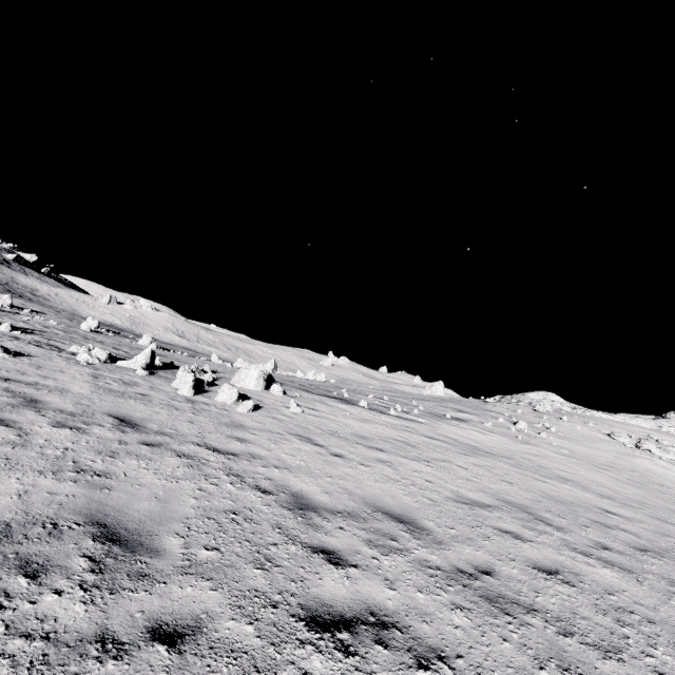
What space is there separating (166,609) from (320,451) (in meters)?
5.55

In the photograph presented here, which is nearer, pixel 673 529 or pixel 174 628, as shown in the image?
pixel 174 628

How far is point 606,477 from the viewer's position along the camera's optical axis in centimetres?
1480

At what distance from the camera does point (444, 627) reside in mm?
3461

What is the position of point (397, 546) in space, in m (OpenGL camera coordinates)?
(0.85, -2.98, -4.80)

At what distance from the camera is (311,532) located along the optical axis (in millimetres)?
4609

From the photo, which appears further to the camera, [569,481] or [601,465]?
[601,465]

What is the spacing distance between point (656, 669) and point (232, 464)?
6098 mm

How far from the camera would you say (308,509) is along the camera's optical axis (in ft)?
17.1

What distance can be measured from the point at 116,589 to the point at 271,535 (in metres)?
1.79

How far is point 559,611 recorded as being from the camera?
4.29 metres

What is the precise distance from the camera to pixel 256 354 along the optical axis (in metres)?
79.2

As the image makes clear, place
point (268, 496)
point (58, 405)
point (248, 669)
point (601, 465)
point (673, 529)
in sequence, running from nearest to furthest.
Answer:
point (248, 669), point (268, 496), point (58, 405), point (673, 529), point (601, 465)

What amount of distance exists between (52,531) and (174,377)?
1074 centimetres

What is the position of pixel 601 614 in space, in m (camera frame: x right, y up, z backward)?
(3.50, -3.67, -4.48)

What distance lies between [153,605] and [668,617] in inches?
270

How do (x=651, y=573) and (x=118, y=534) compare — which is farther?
(x=651, y=573)

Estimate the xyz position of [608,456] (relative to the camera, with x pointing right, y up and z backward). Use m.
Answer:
(15.54, -6.82, -19.39)

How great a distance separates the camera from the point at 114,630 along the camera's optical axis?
2523mm

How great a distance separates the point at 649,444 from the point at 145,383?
30.4 m

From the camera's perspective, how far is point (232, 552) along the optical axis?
376cm

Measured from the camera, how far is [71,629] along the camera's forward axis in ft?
8.03

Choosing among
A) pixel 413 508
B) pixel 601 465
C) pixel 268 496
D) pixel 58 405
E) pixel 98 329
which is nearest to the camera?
pixel 268 496
